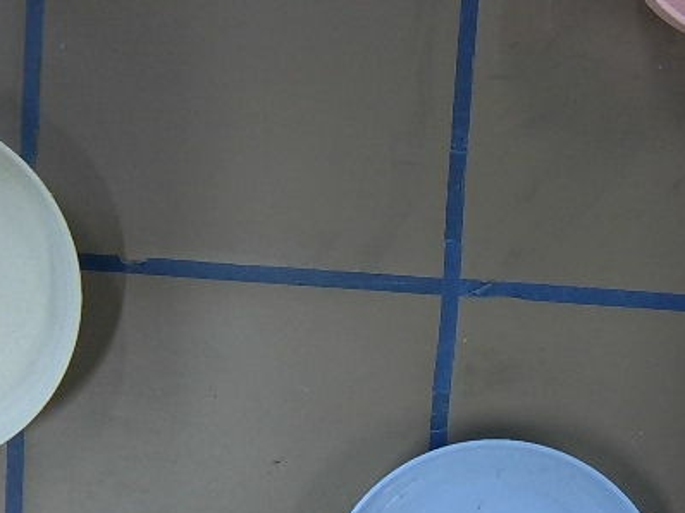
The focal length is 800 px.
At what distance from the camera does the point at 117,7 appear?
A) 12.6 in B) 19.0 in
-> B)
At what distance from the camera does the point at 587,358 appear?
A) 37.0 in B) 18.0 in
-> B)
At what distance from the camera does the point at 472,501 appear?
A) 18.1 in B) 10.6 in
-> A)
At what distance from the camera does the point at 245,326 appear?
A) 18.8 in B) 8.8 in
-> A)
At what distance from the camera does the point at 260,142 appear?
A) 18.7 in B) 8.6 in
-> A)
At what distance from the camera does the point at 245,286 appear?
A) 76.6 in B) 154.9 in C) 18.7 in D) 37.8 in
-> C)
